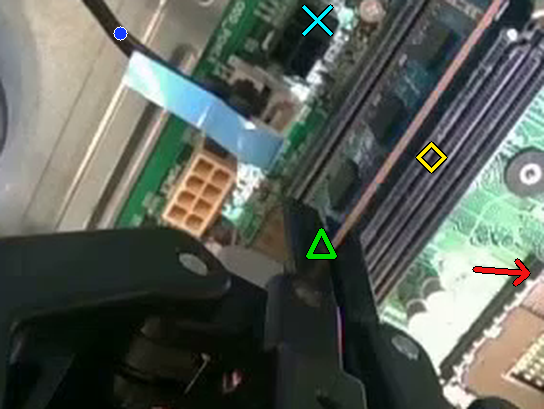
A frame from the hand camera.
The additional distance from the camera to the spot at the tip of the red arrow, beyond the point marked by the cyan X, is 0.033 meters.
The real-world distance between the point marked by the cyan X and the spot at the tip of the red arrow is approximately 0.085 meters.
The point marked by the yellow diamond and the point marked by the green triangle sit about 0.044 meters from each other.
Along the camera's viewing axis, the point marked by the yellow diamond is 0.175 meters out.
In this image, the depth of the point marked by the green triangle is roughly 0.145 meters.
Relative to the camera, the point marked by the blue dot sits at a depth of 0.161 meters.
